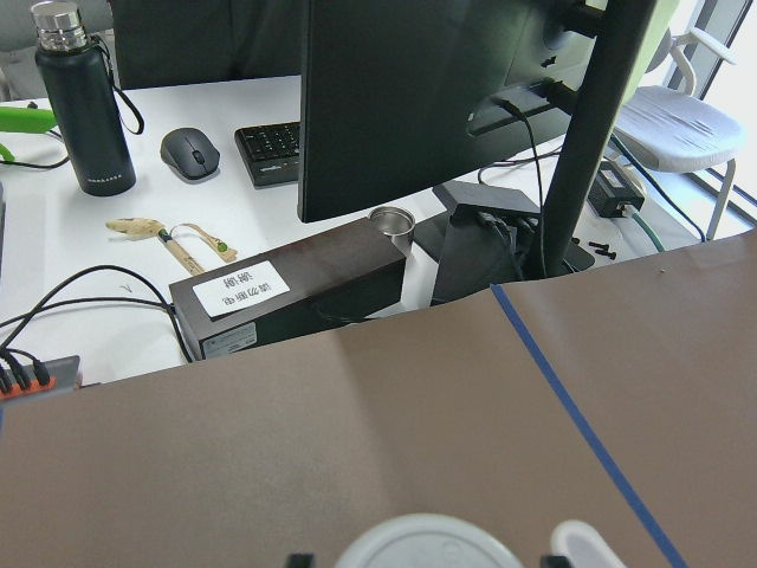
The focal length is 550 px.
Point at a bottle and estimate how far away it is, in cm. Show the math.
Pixel: (69, 59)
Endpoints: (51, 107), (112, 86)
Span in pixels = sqrt((112 - 51)^2 + (107 - 86)^2) = 65 px
Real span: about 7.2 cm
Distance = focal length * real span / span in pixels = 550 * 7.2 / 65 = 60.9 cm
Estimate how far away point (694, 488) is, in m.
0.378
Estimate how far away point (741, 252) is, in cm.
56.7
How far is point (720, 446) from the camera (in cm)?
40.3
